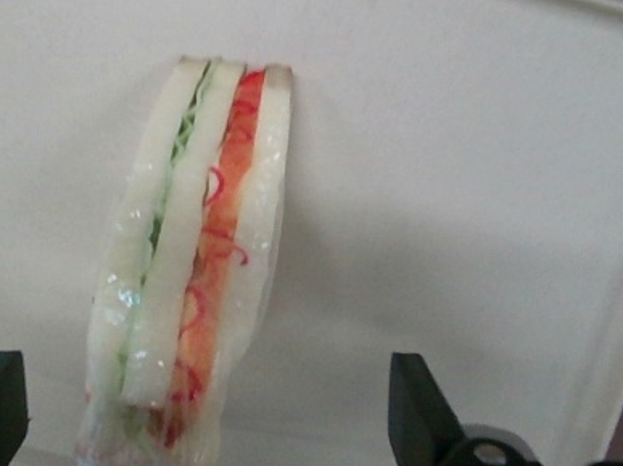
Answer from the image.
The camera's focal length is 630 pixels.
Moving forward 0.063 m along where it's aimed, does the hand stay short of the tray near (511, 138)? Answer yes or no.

yes

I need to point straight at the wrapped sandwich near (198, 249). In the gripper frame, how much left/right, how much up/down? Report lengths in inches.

0.2 in to the left, 0.8 in up

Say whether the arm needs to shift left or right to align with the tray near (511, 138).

right

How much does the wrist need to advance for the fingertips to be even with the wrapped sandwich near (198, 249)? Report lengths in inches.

1.3 in

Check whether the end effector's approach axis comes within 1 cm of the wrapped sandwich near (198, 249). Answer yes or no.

no

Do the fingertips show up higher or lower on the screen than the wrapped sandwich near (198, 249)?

lower

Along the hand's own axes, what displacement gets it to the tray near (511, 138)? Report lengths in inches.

4.5 in to the right, 1.8 in up, 3.9 in forward

